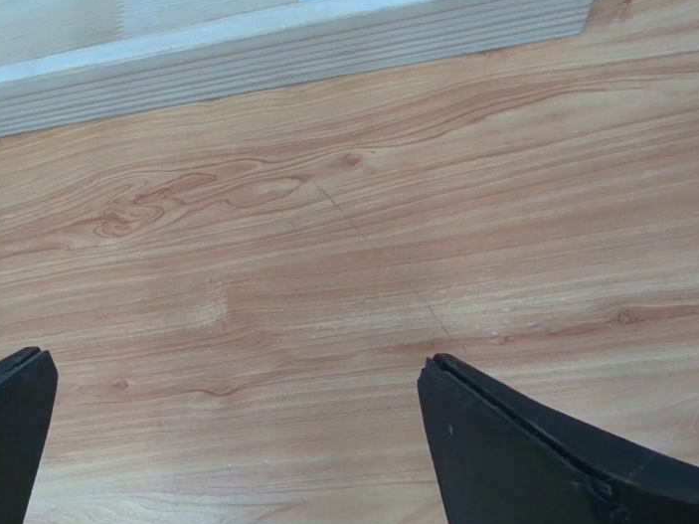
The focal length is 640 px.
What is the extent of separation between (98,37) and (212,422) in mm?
268

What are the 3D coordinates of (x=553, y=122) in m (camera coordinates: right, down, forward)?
(0.105, -0.073, 0.365)

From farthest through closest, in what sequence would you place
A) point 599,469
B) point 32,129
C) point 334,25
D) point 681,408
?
point 32,129
point 334,25
point 681,408
point 599,469

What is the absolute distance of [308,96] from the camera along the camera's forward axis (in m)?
0.387

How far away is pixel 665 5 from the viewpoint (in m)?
0.378

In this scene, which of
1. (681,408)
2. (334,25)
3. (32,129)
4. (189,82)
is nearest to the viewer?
(681,408)

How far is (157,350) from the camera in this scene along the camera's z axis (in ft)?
1.152

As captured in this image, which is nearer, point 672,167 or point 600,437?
point 600,437

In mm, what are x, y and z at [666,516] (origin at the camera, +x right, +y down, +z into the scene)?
(31, 25, 69)

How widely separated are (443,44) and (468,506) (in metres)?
0.299

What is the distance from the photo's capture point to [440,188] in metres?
0.361

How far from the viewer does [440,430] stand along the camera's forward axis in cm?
13.9

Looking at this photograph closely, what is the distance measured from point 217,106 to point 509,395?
0.319 m

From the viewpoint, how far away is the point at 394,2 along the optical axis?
337mm

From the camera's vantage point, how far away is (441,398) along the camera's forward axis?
0.137 meters

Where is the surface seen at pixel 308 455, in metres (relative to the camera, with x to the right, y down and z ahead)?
(-0.021, 0.099, 0.326)

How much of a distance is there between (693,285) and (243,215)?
0.228 m

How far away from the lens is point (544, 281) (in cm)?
34.1

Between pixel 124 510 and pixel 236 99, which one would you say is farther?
pixel 236 99

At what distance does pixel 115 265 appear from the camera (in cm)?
37.0

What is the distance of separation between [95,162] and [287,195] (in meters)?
0.130

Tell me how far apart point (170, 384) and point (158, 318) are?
0.128ft

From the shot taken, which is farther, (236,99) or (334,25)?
(236,99)
